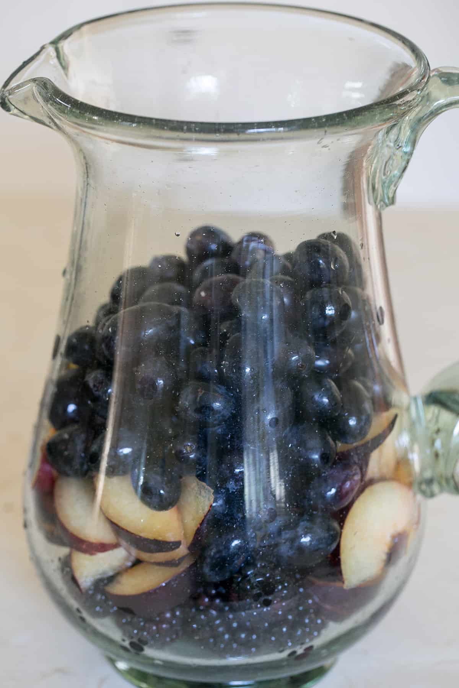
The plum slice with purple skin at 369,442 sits 0.414 metres from the camera.
